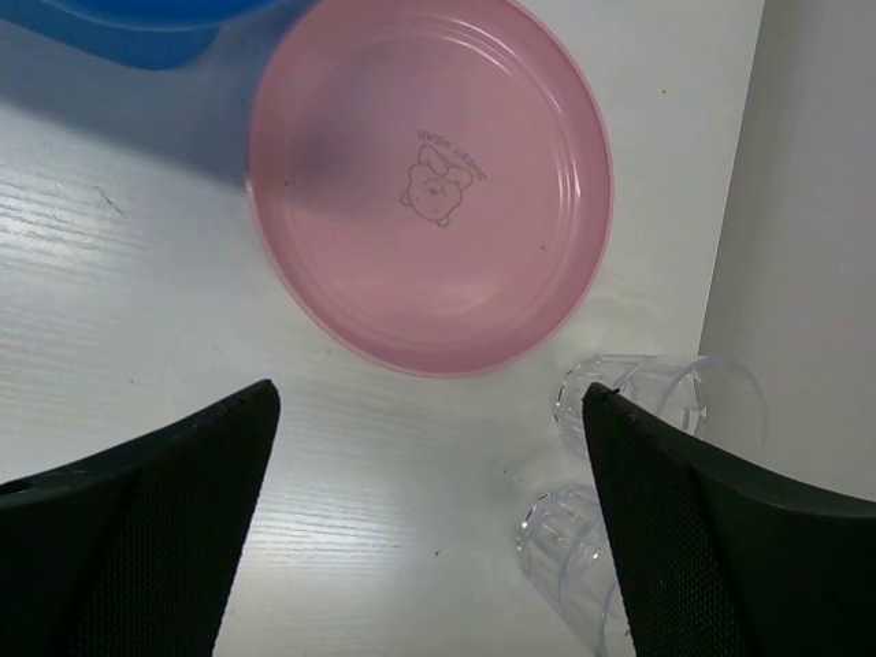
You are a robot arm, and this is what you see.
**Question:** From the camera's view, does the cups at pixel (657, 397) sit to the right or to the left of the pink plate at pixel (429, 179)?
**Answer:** right

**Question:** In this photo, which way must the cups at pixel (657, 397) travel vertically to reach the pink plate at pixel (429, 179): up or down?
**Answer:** up

